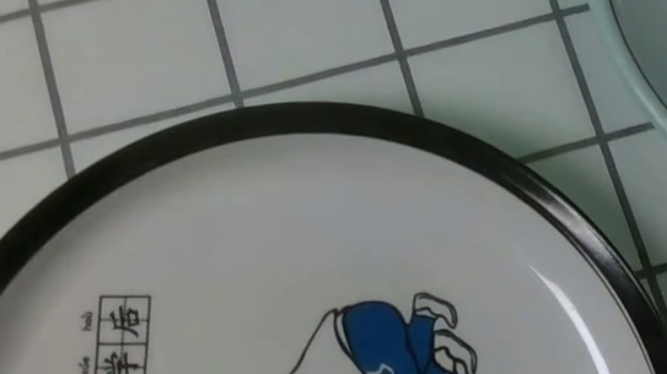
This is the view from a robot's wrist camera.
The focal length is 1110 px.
How far is the spot at pixel (421, 38) from where the picture was taken? In centimetres, please.
=> about 31.5 centimetres
Looking at this photo, what's the depth of the spot at pixel (81, 33)? In centimetres, please.
=> about 31.9 centimetres
The spot at pixel (74, 157) and the spot at pixel (81, 33): distance? In centimetres, please.
=> about 3.6 centimetres
Distance of the spot at pixel (421, 38) relative to the spot at pixel (156, 20)? In centimetres, please.
=> about 7.5 centimetres
How much distance separates the camera from the spot at pixel (468, 331)? In centimetres, please.
=> about 28.4 centimetres
